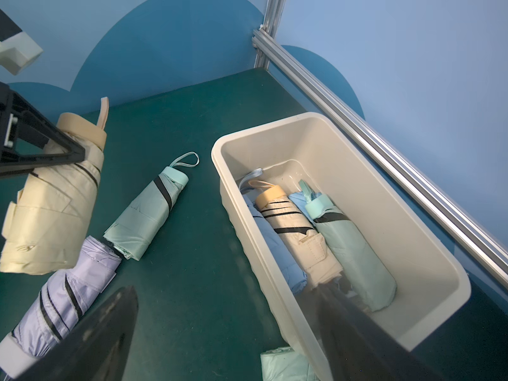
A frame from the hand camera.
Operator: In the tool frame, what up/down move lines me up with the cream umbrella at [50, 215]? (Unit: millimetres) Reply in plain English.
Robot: It's 27 mm down in the gripper's frame.
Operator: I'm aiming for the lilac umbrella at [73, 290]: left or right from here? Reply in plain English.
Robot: For the lilac umbrella at [73, 290], it's left.
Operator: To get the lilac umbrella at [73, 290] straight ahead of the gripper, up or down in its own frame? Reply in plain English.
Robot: It's down in the gripper's frame.
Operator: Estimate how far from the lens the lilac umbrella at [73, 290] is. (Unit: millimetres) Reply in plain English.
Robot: Roughly 294 mm from the viewpoint.
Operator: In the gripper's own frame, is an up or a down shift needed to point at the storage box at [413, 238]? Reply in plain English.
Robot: Move down.
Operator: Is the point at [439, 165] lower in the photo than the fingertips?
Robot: No.
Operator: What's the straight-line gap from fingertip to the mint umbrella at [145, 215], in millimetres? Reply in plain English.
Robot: Looks like 300 mm.
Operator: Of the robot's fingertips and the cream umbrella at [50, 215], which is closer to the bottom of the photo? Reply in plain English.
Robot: The robot's fingertips are closer to the bottom edge than the cream umbrella at [50, 215].
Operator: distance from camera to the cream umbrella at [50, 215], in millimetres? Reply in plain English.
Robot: Its depth is about 198 mm.
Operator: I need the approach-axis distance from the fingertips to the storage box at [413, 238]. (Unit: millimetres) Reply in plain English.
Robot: Something like 170 mm.
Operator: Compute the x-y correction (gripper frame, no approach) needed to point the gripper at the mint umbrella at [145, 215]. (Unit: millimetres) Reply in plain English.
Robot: Go 134 mm left and 123 mm down.
